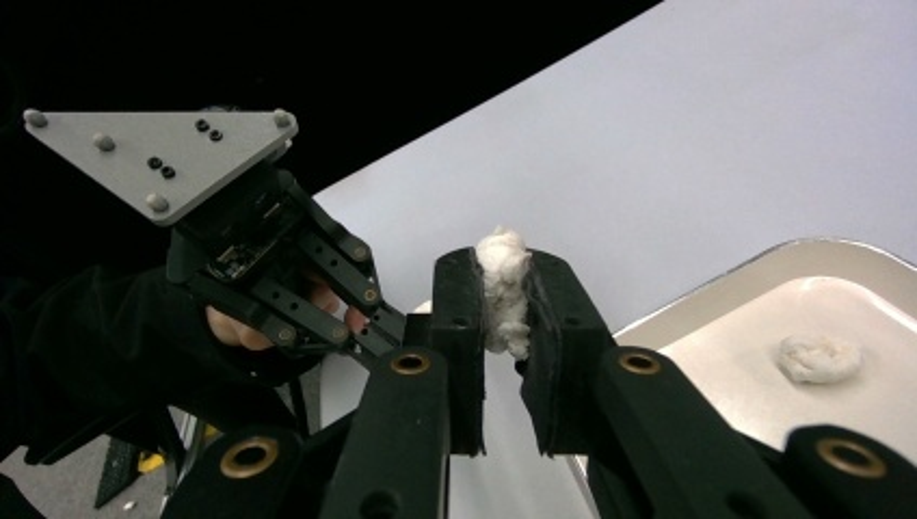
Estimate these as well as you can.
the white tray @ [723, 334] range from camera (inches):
8.3
